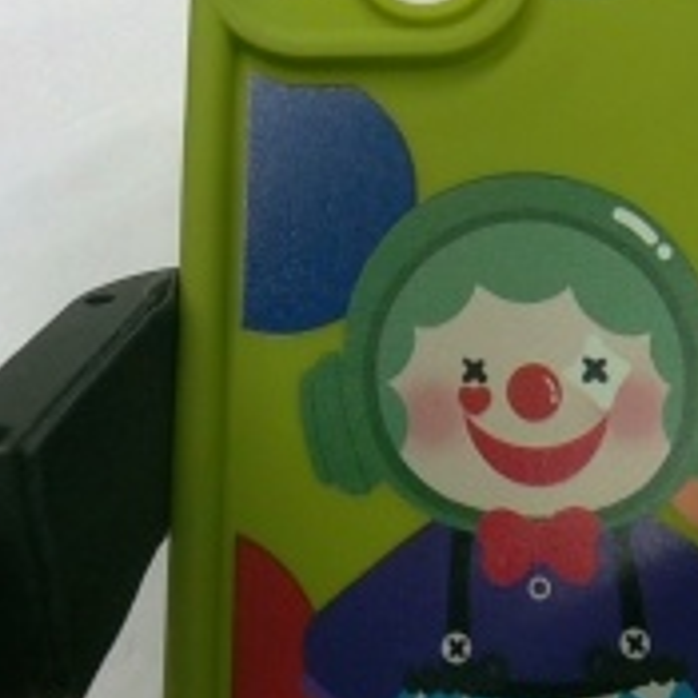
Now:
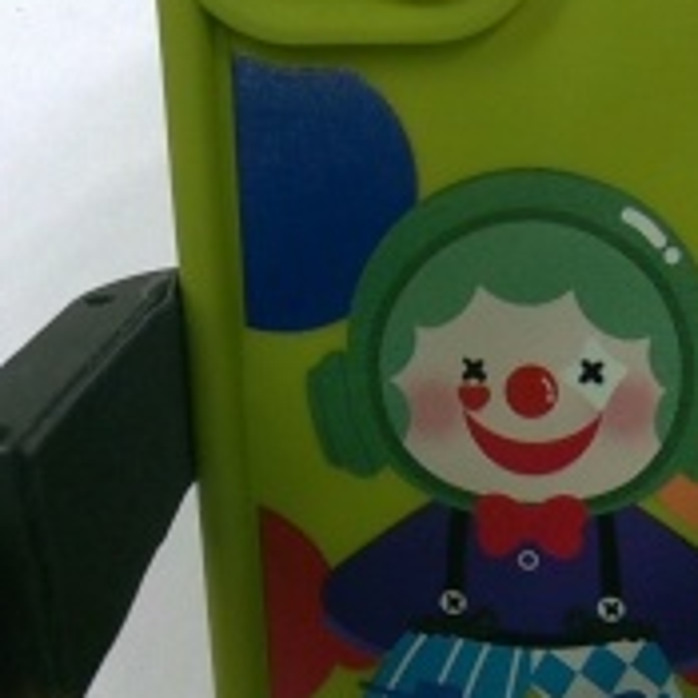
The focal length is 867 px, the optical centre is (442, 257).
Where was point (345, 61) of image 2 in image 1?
moved
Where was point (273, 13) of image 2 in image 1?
moved
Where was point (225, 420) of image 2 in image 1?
moved
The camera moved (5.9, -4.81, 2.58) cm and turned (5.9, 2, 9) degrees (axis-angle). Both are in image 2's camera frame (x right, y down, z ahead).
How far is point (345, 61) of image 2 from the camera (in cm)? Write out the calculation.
Match in image 1: it moved, so can't triangulate
Depth by eye ~ 8.5 cm
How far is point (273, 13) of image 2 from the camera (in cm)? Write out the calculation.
Match in image 1: it moved, so can't triangulate
Depth by eye ~ 8.3 cm
